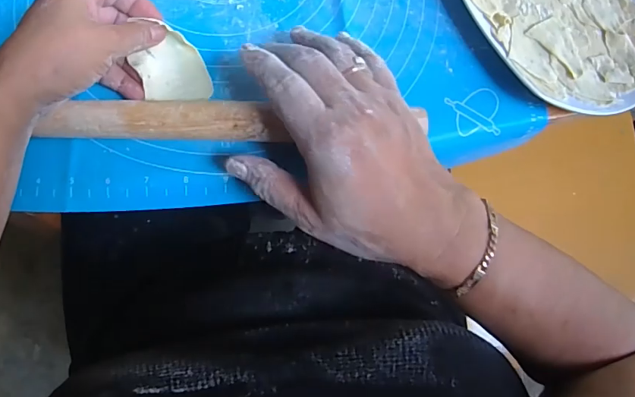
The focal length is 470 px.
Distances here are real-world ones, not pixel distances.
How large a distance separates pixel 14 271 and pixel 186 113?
2.801 feet

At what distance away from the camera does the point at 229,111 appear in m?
0.269

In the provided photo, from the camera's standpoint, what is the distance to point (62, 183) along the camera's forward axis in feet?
0.880

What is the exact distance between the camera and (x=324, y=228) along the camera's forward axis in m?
0.252

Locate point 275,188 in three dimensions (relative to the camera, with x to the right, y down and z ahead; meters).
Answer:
(-0.023, -0.005, 0.258)

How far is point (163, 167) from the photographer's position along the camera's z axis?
28.2 centimetres

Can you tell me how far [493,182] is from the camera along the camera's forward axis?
648mm

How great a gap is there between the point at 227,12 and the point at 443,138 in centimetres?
17.8

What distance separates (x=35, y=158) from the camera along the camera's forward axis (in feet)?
0.882

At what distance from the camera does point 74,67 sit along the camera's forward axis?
0.213 metres

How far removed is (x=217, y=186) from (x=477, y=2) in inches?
9.66

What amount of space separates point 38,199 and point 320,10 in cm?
23.9

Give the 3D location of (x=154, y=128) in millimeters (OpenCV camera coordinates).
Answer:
(-97, -41, 264)

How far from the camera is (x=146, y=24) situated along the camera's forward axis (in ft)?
0.865

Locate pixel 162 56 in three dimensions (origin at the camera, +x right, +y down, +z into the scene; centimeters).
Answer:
(-10.1, -9.4, 28.7)

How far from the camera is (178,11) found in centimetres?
30.9
